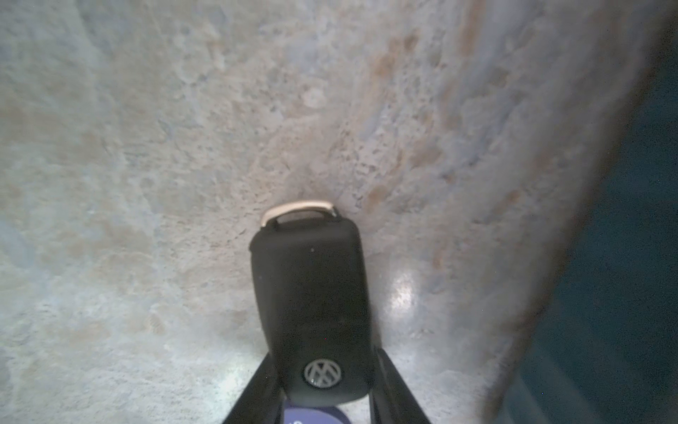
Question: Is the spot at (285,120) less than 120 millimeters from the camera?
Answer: yes

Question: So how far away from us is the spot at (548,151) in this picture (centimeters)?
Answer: about 6.5 centimeters

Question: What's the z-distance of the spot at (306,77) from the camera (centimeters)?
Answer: about 6.1 centimeters

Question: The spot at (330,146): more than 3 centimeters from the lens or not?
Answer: yes

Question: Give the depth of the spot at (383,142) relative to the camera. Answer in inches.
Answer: about 2.6 inches

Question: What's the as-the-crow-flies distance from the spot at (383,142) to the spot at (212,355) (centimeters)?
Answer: about 9.7 centimeters

